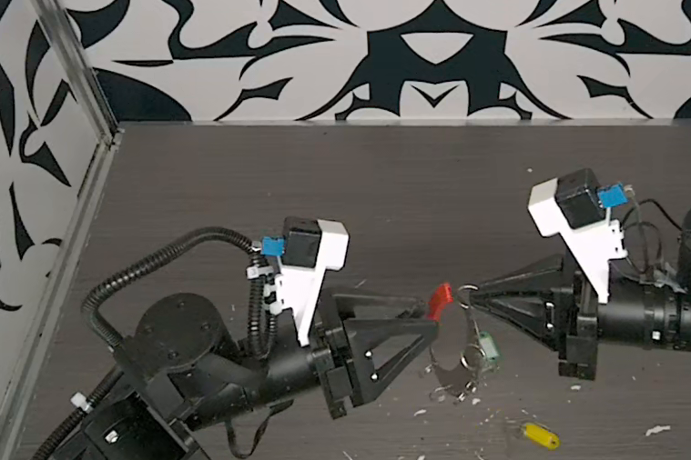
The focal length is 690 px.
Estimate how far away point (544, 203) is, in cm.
47.9
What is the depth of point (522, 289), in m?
0.525
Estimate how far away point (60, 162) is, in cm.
112.9
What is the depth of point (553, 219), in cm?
48.2
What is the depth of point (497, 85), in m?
1.223
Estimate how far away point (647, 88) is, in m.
1.227
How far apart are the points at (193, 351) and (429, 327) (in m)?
0.185
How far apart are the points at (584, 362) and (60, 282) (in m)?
0.895
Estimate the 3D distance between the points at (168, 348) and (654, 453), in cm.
66.6
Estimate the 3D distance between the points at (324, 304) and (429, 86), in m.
0.734
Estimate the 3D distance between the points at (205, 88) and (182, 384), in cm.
84.4
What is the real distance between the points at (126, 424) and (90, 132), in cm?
88.0
